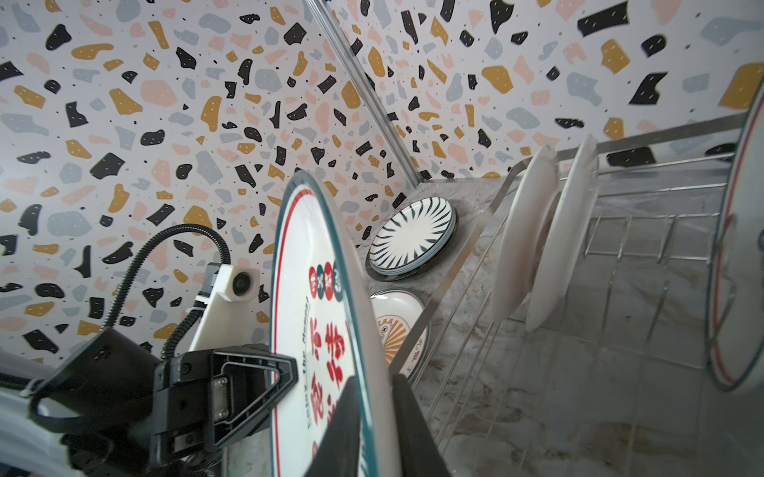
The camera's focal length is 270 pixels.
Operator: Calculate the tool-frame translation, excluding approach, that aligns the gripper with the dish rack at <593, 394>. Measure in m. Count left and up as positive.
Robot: -0.199, -0.142
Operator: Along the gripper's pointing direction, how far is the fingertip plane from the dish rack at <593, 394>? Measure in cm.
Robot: 9.2
